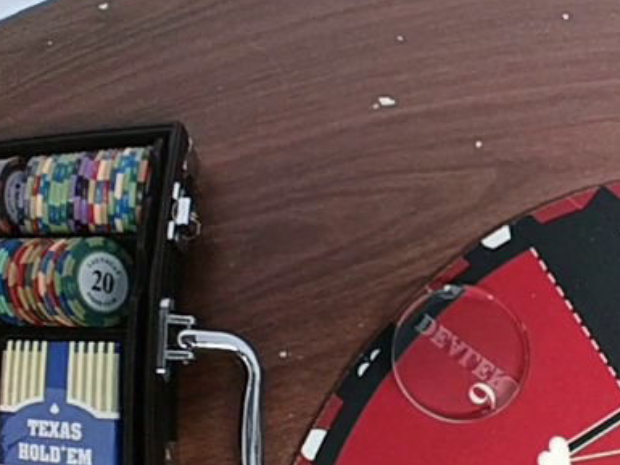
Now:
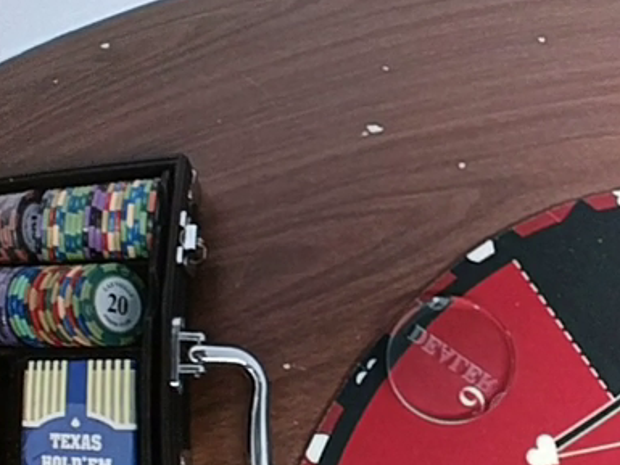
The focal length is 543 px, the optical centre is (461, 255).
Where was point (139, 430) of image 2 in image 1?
[121, 419]
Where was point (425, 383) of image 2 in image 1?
[433, 378]
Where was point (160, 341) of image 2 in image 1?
[146, 324]
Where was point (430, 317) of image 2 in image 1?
[440, 307]
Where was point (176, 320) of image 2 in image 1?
[164, 302]
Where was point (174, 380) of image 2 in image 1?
[161, 367]
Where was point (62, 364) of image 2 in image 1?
[41, 345]
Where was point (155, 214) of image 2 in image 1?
[145, 186]
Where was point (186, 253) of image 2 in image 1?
[177, 228]
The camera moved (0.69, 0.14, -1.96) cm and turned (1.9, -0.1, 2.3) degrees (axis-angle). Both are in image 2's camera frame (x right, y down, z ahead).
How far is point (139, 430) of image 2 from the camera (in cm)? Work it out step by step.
Match in image 1: (121, 419)
Lens distortion: too large to triangulate
Estimated depth ~ 20.1 cm
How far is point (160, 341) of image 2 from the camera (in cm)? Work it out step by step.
Match in image 1: (146, 324)
Lens distortion: too large to triangulate
Estimated depth ~ 21.0 cm
